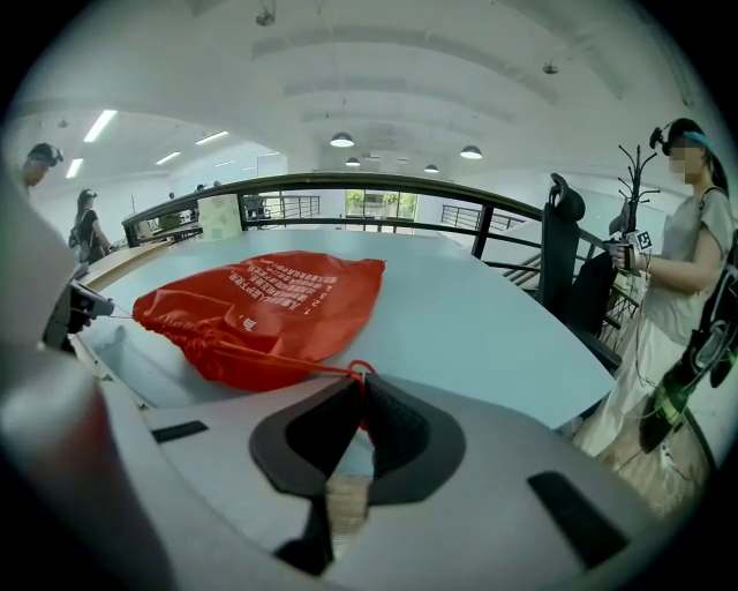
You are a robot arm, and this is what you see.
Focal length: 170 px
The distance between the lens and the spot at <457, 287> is 31 cm.
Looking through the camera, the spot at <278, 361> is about 12 cm away.
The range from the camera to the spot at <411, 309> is 24 cm.
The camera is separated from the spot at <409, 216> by 585 cm.
